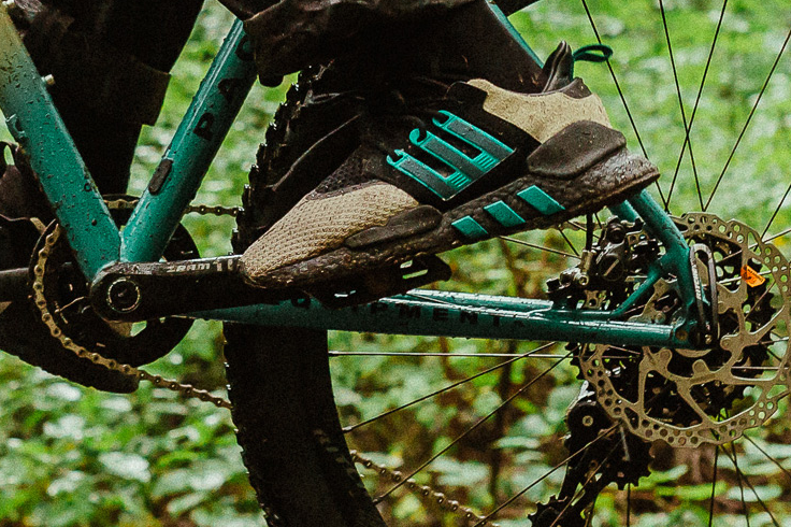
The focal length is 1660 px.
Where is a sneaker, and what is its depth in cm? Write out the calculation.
Location: (450, 176)
Endpoints: (241, 261), (608, 122)
Size in the image = √((608 - 241)² + (261 - 122)²) = 392 px
Physical size ≈ 25.5 cm
Distance from the camera = focal length · physical size / size in the image = 1660 · 25.5 / 392 = 108.0 cm
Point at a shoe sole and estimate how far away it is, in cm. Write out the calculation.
Location: (471, 222)
Endpoints: (250, 281), (655, 170)
Size in the image = √((655 - 250)² + (281 - 170)²) = 420 px
Physical size ≈ 26.9 cm
Distance from the camera = focal length · physical size / size in the image = 1660 · 26.9 / 420 = 106.3 cm
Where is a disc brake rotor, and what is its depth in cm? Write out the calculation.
Location: (719, 368)
Endpoints: (633, 431), (785, 260)
Size in the image = √((785 - 633)² + (431 - 260)²) = 229 px
Physical size ≈ 17.1 cm
Distance from the camera = focal length · physical size / size in the image = 1660 · 17.1 / 229 = 124.0 cm
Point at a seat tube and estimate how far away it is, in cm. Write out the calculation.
Location: (190, 150)
Endpoints: (132, 260), (247, 37)
Size in the image = √((247 - 132)² + (260 - 37)²) = 251 px
Physical size ≈ 18.1 cm
Distance from the camera = focal length · physical size / size in the image = 1660 · 18.1 / 251 = 119.7 cm
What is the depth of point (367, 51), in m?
1.11
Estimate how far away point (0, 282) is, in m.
1.21
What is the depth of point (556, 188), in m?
1.06
